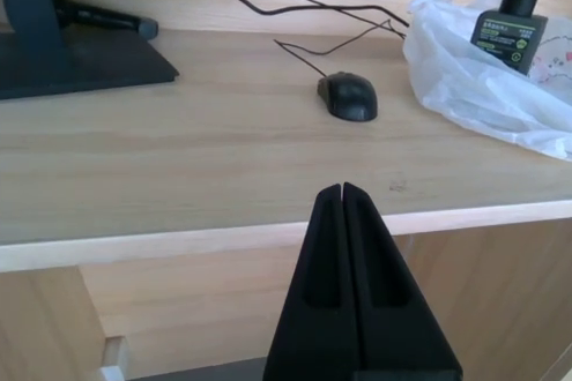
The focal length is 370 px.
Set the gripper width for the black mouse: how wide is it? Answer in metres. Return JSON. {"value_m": 0.058}
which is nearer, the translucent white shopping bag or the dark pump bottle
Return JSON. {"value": "translucent white shopping bag"}
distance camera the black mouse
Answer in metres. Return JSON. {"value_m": 0.376}
